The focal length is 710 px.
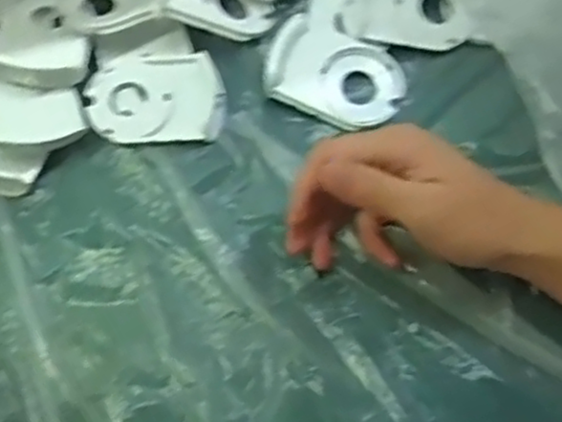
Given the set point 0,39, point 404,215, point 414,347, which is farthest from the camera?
point 0,39

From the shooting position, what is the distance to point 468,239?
1.165 ft

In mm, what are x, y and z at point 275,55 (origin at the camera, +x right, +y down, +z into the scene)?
(-4, -96, 451)

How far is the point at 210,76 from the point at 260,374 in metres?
0.19

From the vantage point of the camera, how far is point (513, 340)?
0.40m

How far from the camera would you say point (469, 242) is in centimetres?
35.6

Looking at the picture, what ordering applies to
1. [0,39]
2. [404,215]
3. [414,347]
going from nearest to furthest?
[404,215], [414,347], [0,39]

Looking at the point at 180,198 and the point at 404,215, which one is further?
the point at 180,198

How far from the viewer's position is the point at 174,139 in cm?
43.6

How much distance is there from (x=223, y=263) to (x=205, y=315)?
0.104 feet

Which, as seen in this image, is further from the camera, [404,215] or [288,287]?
[288,287]

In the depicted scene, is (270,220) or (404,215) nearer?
(404,215)

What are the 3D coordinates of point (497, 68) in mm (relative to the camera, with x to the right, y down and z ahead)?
(125, -83, 437)

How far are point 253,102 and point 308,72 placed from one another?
0.04m

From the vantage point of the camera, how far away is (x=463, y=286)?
41.3 centimetres

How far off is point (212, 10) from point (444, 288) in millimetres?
221

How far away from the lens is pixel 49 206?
425mm

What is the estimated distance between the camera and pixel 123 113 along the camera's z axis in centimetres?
44.1

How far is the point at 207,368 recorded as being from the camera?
379mm

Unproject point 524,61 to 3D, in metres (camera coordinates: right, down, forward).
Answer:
(0.140, -0.086, 0.436)

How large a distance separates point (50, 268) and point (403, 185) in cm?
20.5

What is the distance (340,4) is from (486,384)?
250mm

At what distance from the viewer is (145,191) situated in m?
0.43
